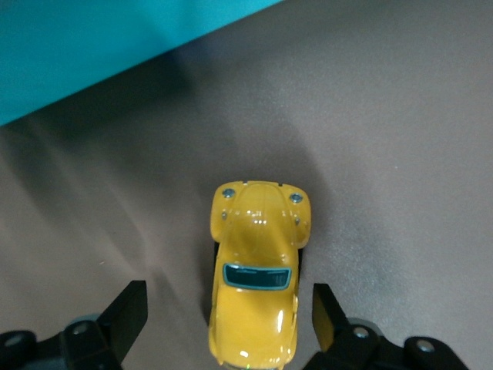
If the camera wanted to lean toward the turquoise bin at <92, 46>, which way would it lean, left or right?

left

With the camera turning leftward, would whatever is at the centre of the current view leave the shot later or earlier than the turquoise bin at <92, 46>?

earlier

